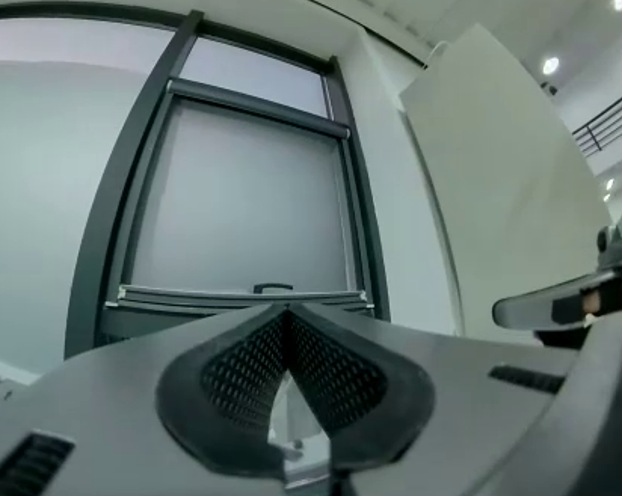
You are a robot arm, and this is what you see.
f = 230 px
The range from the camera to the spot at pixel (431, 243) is 71.0cm.
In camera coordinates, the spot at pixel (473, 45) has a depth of 49.0cm.
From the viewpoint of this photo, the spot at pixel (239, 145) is 83.3cm away.
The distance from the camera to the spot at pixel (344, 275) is 94.3cm.
